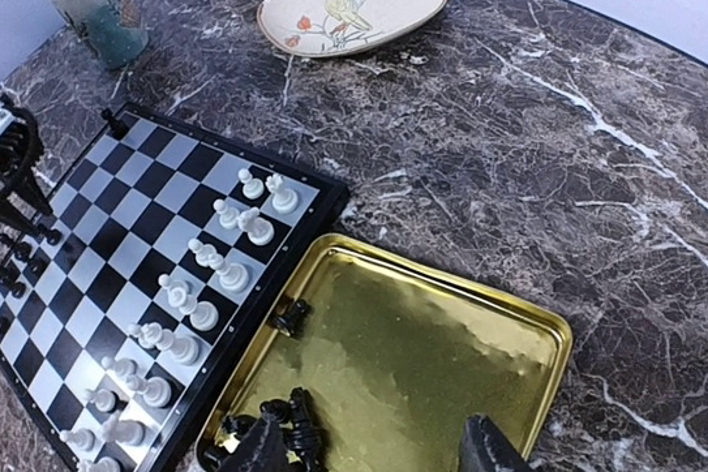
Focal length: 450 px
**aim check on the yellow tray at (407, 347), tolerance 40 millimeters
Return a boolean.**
false

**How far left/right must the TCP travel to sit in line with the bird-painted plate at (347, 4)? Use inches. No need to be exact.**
left 1 inch

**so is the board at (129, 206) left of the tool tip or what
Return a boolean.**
true

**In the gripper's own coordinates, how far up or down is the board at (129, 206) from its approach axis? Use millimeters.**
down 53 millimeters

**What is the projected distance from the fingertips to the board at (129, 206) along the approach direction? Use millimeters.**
240 millimeters

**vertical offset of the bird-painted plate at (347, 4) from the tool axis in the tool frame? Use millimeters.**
up 95 millimeters

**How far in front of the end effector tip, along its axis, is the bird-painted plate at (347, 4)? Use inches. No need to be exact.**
17 inches

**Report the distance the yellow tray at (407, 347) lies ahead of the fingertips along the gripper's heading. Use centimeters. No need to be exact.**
13 centimeters

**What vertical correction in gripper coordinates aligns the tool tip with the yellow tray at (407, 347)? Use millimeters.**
down 96 millimeters

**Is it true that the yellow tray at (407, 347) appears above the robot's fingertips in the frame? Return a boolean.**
true

